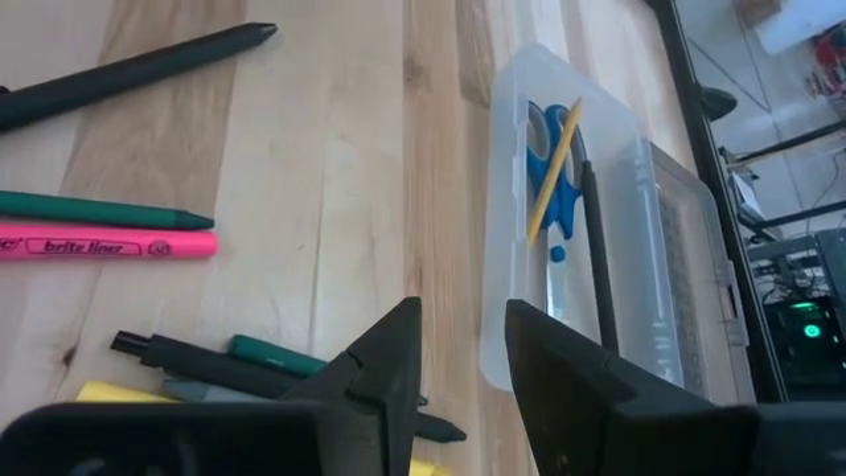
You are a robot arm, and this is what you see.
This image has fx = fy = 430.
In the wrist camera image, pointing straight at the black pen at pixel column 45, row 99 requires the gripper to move up.
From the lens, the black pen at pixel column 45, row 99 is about 14 centimeters away.
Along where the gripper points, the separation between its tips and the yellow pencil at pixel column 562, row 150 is 19 centimeters.
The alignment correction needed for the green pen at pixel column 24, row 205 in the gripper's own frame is 13 centimeters left and 2 centimeters up.
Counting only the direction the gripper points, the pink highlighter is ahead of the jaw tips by 2 centimeters.
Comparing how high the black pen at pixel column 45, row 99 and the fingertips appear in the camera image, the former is higher.
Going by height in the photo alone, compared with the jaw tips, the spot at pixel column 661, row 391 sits lower.
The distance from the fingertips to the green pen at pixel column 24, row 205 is 13 centimeters.
